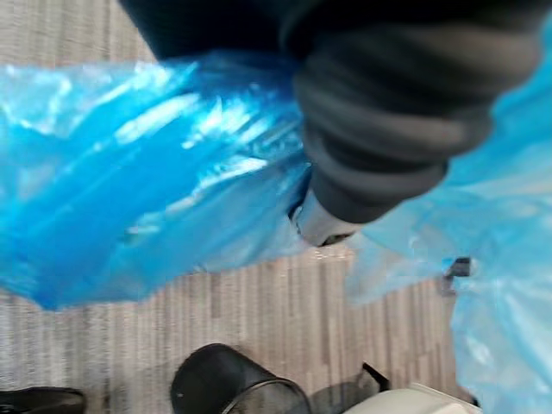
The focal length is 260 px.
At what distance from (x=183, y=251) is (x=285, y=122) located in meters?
0.057

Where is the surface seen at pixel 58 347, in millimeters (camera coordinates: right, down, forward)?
(-416, 246, 474)

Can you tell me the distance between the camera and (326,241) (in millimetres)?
113

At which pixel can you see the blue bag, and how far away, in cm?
[130,165], 7.4 cm

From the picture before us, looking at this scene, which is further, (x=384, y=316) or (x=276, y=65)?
(x=384, y=316)

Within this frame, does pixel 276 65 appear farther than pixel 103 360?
No

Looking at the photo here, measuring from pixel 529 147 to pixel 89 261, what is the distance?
160mm

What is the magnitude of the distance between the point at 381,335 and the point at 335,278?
1.119ft

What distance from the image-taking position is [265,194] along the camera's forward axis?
0.088 m

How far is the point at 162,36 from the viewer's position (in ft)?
0.226

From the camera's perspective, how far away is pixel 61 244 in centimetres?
7.9

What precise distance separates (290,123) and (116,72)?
0.053 m

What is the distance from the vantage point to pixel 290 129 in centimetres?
7.6

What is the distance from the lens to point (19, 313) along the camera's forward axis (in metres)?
0.445

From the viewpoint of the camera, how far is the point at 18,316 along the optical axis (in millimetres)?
444

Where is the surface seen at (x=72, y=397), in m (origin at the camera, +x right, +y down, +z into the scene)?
(-0.389, 0.337, 0.470)

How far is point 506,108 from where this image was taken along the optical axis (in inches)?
3.14

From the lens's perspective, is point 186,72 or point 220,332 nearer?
point 186,72
